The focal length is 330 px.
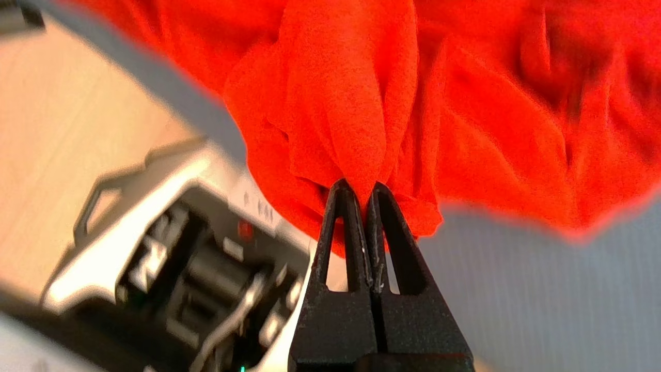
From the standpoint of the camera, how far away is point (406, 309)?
0.254ft

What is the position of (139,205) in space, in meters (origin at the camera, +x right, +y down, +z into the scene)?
(-0.376, 0.038, 0.646)

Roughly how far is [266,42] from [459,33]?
0.108 meters

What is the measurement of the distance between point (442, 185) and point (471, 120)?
4.0 centimetres

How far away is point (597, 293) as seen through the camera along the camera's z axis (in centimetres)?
25.0

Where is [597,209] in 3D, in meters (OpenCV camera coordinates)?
(0.150, 0.013, 0.186)

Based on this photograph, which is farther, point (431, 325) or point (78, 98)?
point (78, 98)

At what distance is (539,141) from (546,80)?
3.5cm

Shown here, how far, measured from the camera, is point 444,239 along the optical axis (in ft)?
0.835

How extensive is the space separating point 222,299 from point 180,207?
213 millimetres

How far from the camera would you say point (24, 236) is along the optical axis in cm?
96.5

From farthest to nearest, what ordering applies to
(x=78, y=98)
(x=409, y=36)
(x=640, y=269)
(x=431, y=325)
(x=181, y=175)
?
(x=78, y=98) → (x=181, y=175) → (x=640, y=269) → (x=409, y=36) → (x=431, y=325)

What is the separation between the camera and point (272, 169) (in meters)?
0.166

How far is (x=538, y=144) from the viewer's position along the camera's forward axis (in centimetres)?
18.1

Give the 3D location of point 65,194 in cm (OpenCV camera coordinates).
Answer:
(-74.0, 2.5, 91.6)

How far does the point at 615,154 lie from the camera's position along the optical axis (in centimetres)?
17.9

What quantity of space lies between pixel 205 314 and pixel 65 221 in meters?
0.559

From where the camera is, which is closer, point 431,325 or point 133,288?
point 431,325

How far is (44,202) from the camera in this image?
0.929 metres

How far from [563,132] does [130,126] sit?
0.965 m

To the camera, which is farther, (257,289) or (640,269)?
(257,289)

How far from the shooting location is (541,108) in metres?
0.179

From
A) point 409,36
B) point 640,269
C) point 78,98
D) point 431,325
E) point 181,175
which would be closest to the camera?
point 431,325
